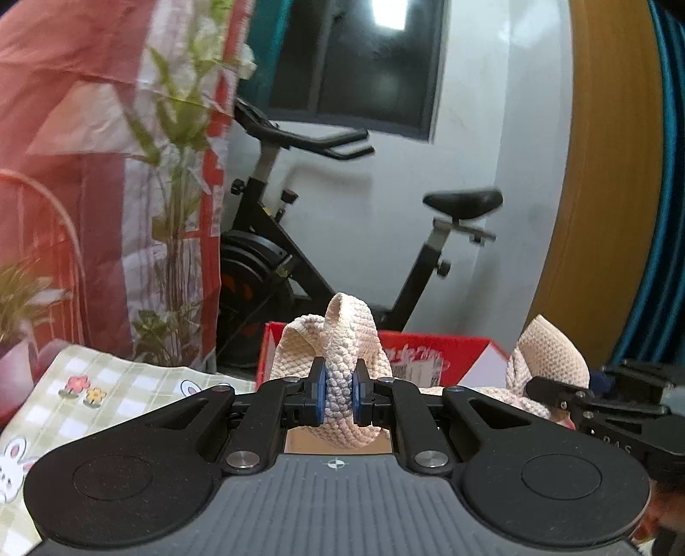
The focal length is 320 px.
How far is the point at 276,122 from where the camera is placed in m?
1.196

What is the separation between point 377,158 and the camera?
3.791ft

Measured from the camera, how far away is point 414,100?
3.852ft

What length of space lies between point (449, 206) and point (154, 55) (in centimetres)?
84.5

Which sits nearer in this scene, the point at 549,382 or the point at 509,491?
the point at 509,491

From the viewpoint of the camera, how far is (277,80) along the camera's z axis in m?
1.242

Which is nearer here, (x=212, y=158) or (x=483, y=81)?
(x=212, y=158)

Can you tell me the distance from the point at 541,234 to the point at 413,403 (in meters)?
0.878

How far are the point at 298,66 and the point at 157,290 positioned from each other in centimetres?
119.1

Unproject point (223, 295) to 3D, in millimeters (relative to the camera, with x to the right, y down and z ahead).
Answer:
(-401, 21, 1063)

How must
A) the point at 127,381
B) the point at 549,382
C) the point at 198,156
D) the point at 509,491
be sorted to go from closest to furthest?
the point at 509,491, the point at 549,382, the point at 127,381, the point at 198,156

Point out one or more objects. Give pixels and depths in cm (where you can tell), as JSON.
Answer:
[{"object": "blue curtain", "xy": [668, 193]}, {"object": "open red strawberry box", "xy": [428, 347], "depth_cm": 40.3}, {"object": "black exercise bike", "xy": [287, 248], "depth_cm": 101.7}, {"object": "pink printed backdrop", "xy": [86, 150], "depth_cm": 35.8}, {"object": "cream knitted cloth", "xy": [343, 342]}, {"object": "green checked tablecloth", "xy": [107, 394], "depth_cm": 34.2}]

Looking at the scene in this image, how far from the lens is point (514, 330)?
800 millimetres

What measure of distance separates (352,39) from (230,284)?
119.3cm

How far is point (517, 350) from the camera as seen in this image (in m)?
0.229

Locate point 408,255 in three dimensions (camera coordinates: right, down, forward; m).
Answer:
(0.274, -0.134, 1.248)

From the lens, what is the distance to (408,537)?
0.128ft

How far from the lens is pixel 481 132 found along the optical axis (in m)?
1.059
